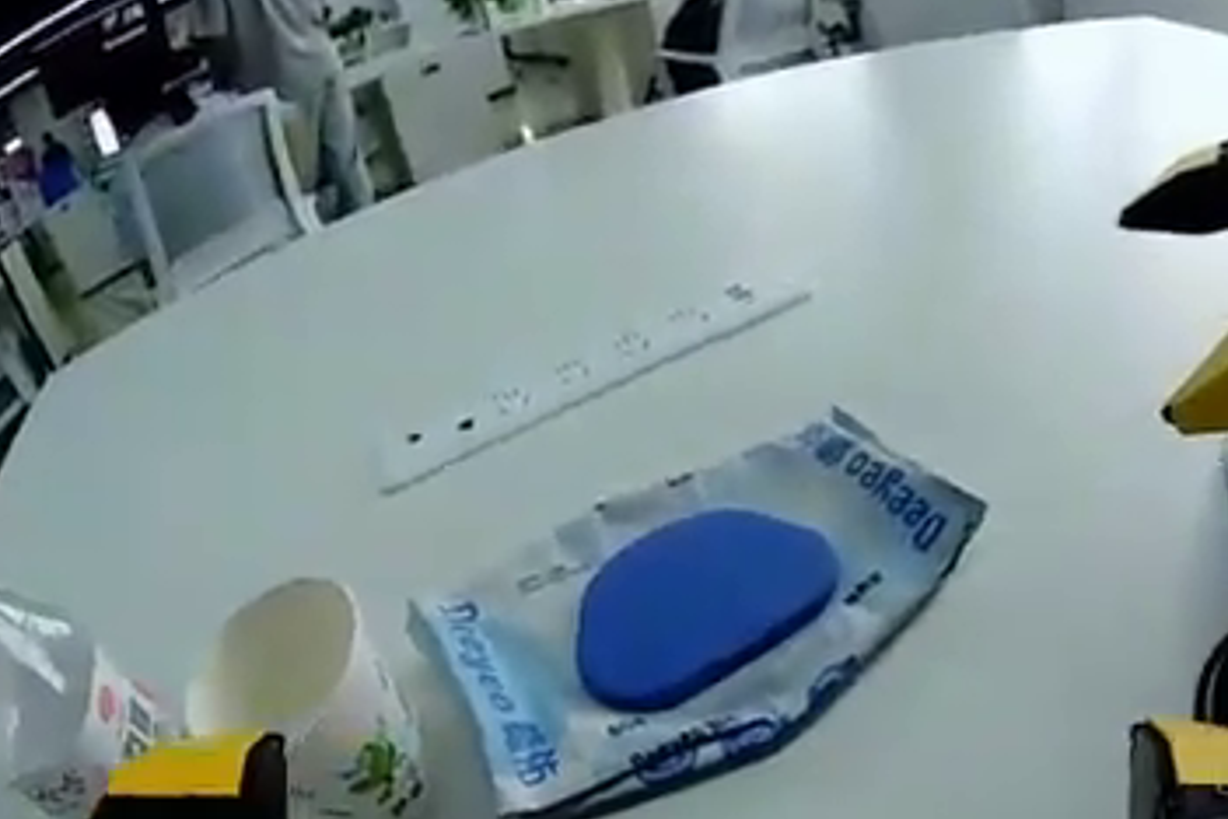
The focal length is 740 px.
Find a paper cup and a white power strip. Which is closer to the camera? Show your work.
Paper cup: at (299, 670), depth ≈ 22.5 cm
White power strip: at (421, 449), depth ≈ 41.3 cm
Depths: 22.5 < 41.3
Closer: paper cup
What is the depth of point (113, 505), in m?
0.430
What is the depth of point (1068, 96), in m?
0.796
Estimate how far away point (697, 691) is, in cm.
25.5
